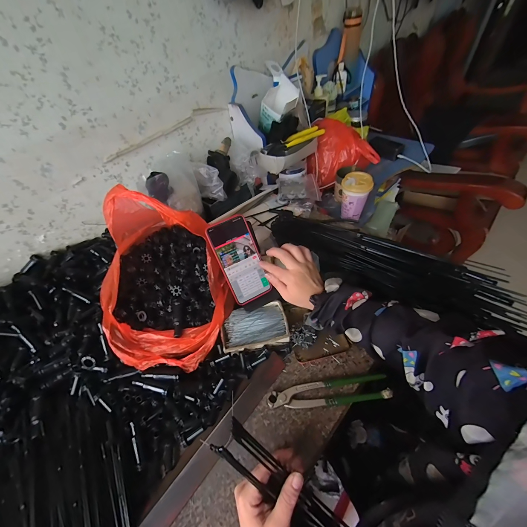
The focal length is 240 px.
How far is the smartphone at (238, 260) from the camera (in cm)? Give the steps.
Edge pixels: (223, 220), (258, 298)
Actual size across the line of sight ≈ 16.1 cm
Size in the image = √((258 − 223)² + (298 − 220)²) = 85 px
Depth = focal length × actual size ÷ size in the image = 240 × 16.1 ÷ 85 = 45.5 cm
